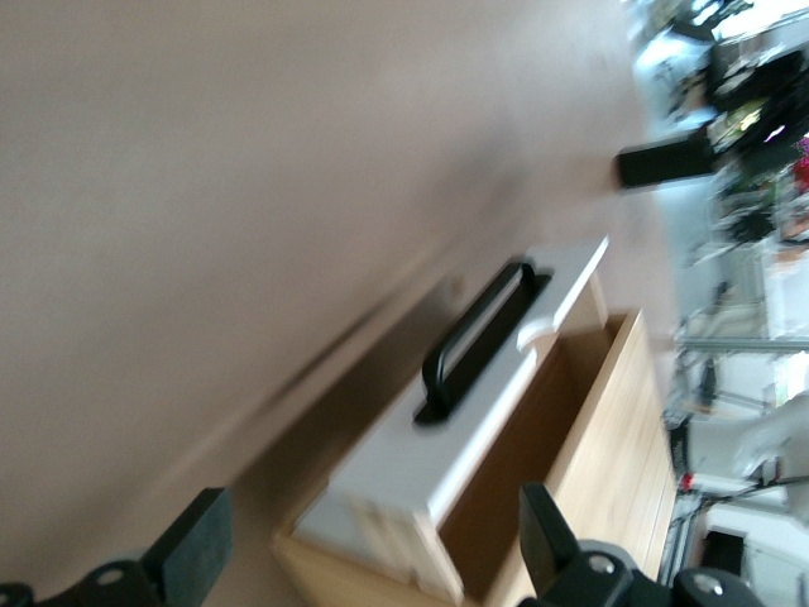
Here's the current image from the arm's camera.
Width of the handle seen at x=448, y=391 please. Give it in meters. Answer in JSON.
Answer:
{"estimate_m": 0.037}
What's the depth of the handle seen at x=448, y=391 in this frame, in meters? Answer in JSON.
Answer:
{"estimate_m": 0.324}
